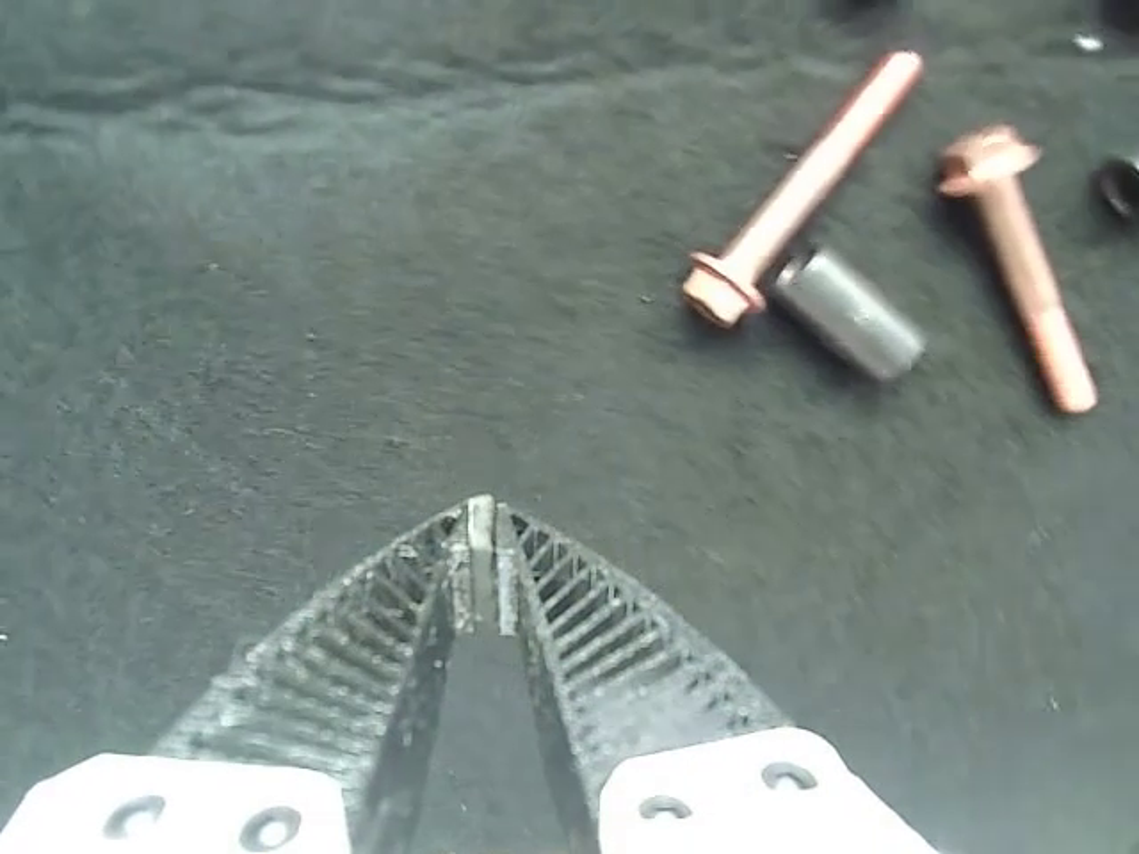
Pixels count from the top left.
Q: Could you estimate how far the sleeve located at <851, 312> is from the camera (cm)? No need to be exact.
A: 19
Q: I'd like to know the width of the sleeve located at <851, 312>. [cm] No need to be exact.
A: 2
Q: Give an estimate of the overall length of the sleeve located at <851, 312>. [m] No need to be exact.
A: 0.04
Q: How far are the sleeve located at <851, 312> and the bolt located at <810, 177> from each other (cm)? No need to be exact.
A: 3
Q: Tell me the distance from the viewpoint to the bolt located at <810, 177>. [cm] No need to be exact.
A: 18
